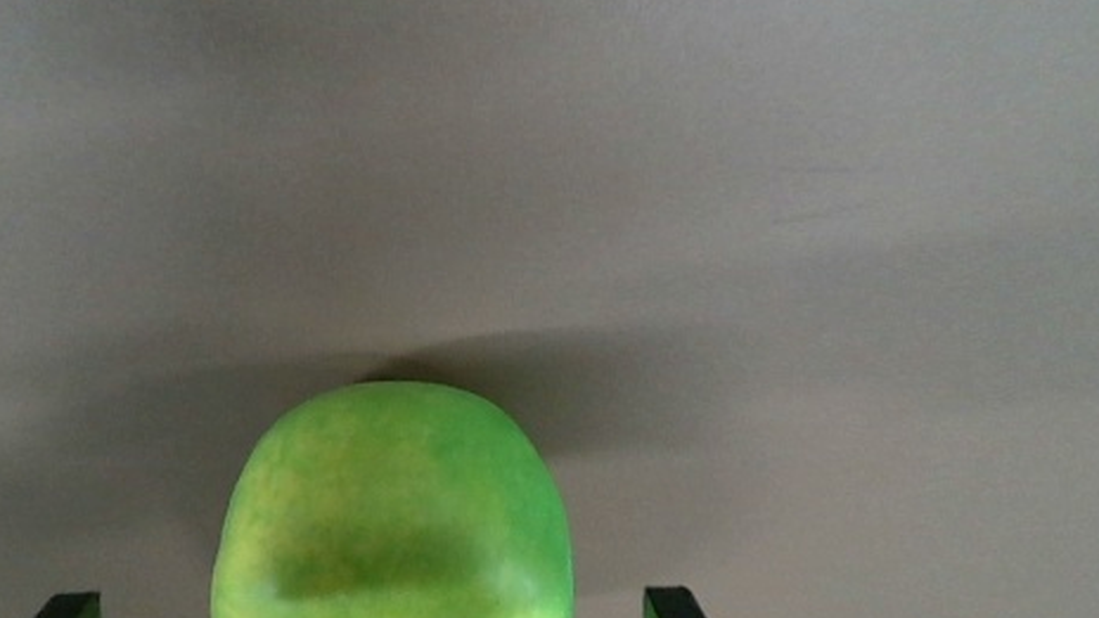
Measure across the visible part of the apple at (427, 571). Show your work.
Actual size ≈ 7.5 cm
Edge pixels: (214, 571), (572, 571)
Size in pixels = 572 - 214 = 358 px
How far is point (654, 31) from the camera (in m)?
0.192
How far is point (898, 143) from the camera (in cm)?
20.0
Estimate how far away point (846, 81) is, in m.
0.195
